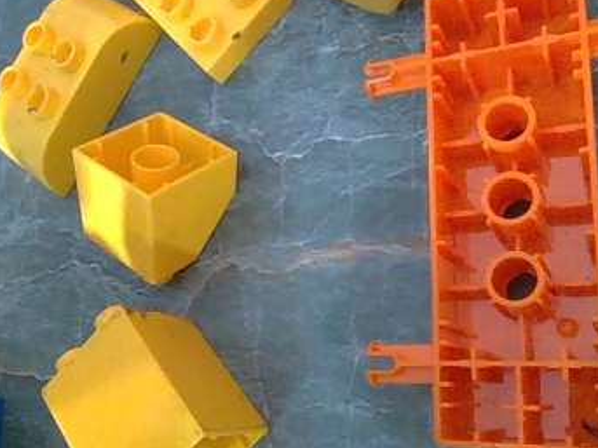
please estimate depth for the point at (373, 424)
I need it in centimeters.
16.0 cm.
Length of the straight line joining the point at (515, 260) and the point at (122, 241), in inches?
3.9 in.
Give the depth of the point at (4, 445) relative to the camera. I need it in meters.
0.205 m.
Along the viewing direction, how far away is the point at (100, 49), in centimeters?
20.0 cm.
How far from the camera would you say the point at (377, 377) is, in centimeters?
14.1 cm.
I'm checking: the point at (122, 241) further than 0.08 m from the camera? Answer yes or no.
Yes.
